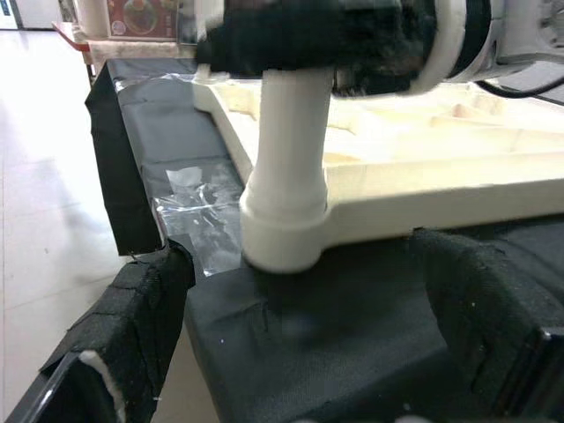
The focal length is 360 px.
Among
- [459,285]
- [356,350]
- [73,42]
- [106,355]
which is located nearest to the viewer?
[106,355]

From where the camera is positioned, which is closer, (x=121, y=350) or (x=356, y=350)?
(x=121, y=350)

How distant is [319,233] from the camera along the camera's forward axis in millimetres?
216

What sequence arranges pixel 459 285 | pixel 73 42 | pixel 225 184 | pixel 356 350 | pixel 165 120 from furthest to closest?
pixel 73 42 > pixel 165 120 > pixel 225 184 > pixel 356 350 > pixel 459 285

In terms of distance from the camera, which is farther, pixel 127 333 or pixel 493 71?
pixel 493 71

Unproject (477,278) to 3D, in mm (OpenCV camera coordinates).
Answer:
(40, 13, 75)

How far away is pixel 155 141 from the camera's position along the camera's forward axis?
38.8 centimetres

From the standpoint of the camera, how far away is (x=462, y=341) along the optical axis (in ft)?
0.259

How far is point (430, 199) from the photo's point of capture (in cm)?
22.7

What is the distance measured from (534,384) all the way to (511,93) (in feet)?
0.838

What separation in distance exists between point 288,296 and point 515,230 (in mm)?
206

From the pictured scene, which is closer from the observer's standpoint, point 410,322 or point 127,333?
point 127,333

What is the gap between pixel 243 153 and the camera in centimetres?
30.5

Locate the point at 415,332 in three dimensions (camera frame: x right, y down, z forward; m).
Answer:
(0.070, 0.063, 0.192)

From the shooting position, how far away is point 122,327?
0.065 meters

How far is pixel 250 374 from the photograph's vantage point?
0.164 meters

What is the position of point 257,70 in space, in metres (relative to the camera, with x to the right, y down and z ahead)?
(-0.012, -0.061, 0.152)

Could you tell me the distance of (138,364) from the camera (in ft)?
0.231

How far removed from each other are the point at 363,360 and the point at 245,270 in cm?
8.7

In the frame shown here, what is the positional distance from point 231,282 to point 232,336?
3.9 centimetres

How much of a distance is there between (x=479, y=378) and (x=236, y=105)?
0.433m

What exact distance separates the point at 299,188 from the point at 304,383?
0.098 meters

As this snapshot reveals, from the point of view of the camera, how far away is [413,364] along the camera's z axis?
0.579 ft
